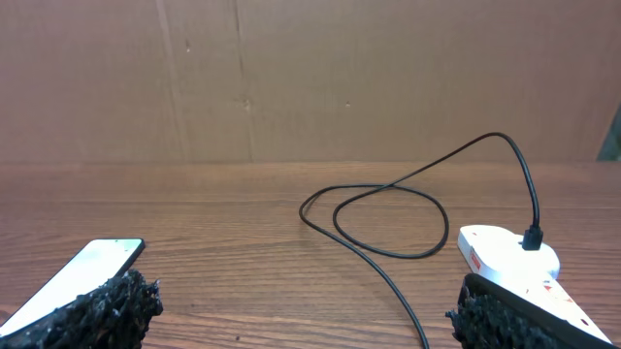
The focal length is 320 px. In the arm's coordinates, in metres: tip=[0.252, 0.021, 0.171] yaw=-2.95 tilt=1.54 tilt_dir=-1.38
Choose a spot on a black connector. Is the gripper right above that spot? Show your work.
Black connector: pixel (534, 234)
Spot straight below the gripper: below the picture
Error right in the picture: about 0.209 m
Error up in the picture: about 0.170 m
Picture right, in the arm's axes = (cos(yaw), sin(yaw)) = (cos(-2.95), sin(-2.95)) = (-0.982, -0.190)
Picture up, in the arm's axes = (-sin(yaw), cos(yaw)) = (0.190, -0.982)
Move = error right * picture right + error up * picture up = 0.209 * (-0.982, -0.190) + 0.170 * (0.190, -0.982) = (-0.173, -0.207) m
New position = tip + move = (0.252, 0.021) + (-0.173, -0.207) = (0.079, -0.186) m
Distance to move = sqrt((-0.173)^2 + (-0.207)^2) = 0.270 m
Lined up (within 0.02 m)? 0.270 >= 0.02, so no
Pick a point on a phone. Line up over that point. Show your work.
Phone: pixel (102, 261)
Spot straight below the gripper: below the picture
Error right in the picture: about -0.255 m
Error up in the picture: about 0.219 m
Picture right, in the arm's axes = (cos(yaw), sin(yaw)) = (cos(-2.95), sin(-2.95)) = (-0.982, -0.190)
Picture up, in the arm's axes = (-sin(yaw), cos(yaw)) = (0.190, -0.982)
Move = error right * picture right + error up * picture up = -0.255 * (-0.982, -0.190) + 0.219 * (0.190, -0.982) = (0.292, -0.167) m
New position = tip + move = (0.252, 0.021) + (0.292, -0.167) = (0.544, -0.146) m
Distance to move = sqrt(0.292^2 + (-0.167)^2) = 0.336 m
Lined up to begin with (within 0.02 m)? 0.336 >= 0.02, so no
